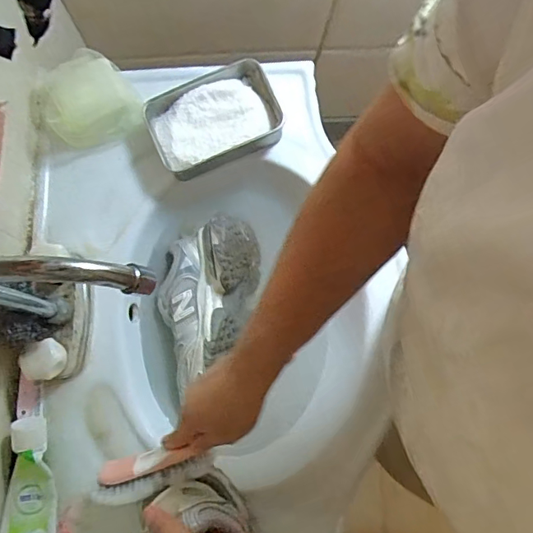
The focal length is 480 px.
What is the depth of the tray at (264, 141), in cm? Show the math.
Edge pixels: (154, 145), (275, 96)
Real size ≈ 15.4 cm
Apparent size = √((275 − 154)² + (145 − 96)²) = 131 px
Distance = focal length × real size / apparent size = 480 × 15.4 / 131 = 56.4 cm
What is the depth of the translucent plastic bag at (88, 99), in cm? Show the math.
Edge pixels: (40, 128), (117, 68)
Real size ≈ 11.8 cm
Apparent size = √((117 − 40)² + (128 − 68)²) = 98 px
Distance = focal length × real size / apparent size = 480 × 11.8 / 98 = 57.8 cm
